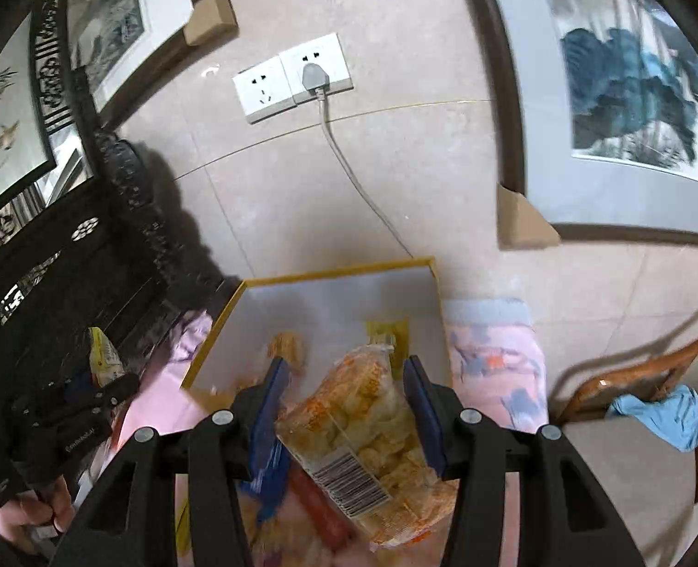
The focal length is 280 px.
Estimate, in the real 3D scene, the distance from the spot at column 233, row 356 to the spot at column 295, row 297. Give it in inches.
5.7in

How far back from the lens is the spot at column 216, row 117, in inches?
14.7in

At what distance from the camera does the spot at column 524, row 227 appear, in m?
0.314m

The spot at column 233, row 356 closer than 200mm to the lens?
no

